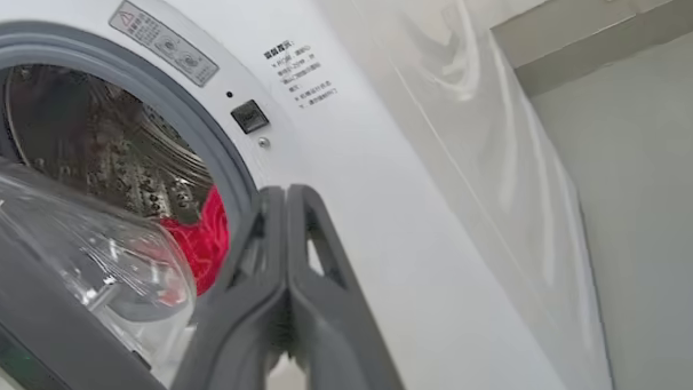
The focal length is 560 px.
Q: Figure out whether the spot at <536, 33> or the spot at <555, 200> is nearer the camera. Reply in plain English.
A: Out of the spot at <555, 200> and the spot at <536, 33>, closest to the camera is the spot at <555, 200>.
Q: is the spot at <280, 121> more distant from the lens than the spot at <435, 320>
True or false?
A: False
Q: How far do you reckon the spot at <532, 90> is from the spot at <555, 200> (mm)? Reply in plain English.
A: A straight line from the spot at <532, 90> to the spot at <555, 200> would be 456 mm long.
